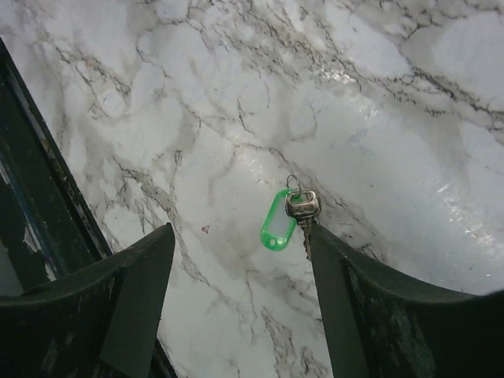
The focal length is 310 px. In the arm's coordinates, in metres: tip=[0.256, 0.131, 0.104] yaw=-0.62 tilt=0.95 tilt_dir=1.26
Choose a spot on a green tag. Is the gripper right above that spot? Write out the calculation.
Green tag: pixel (279, 226)
Going straight down, the gripper lands at: (291, 218)
Offset right in the image ≈ -0.011 m
Offset up in the image ≈ -0.007 m
Image right, in the arm's axes = (cos(yaw), sin(yaw)) = (cos(-0.62), sin(-0.62)) = (0.814, -0.581)
Image up, in the arm's axes = (-sin(yaw), cos(yaw)) = (0.581, 0.814)
Move = offset right × image right + offset up × image up = -0.011 × (0.814, -0.581) + (-0.007) × (0.581, 0.814) = (-0.013, 0.001) m
Goal = tip + move = (0.256, 0.131) + (-0.013, 0.001) = (0.243, 0.132) m
Distance to move = √((-0.013)² + 0.001²) = 0.013 m
Lined up (within 0.02 m)? 0.013 < 0.02, so yes
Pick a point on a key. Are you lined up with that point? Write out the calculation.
Key: pixel (302, 204)
Going straight down, the gripper lands at: (291, 218)
Offset right in the image ≈ 0.007 m
Offset up in the image ≈ 0.010 m
Image right, in the arm's axes = (cos(yaw), sin(yaw)) = (cos(-0.62), sin(-0.62)) = (0.814, -0.581)
Image up, in the arm's axes = (-sin(yaw), cos(yaw)) = (0.581, 0.814)
Move = offset right × image right + offset up × image up = 0.007 × (0.814, -0.581) + 0.010 × (0.581, 0.814) = (0.012, 0.004) m
Goal = tip + move = (0.256, 0.131) + (0.012, 0.004) = (0.268, 0.135) m
Distance to move = √(0.012² + 0.004²) = 0.013 m
Lined up (within 0.02 m)? 0.013 < 0.02, so yes
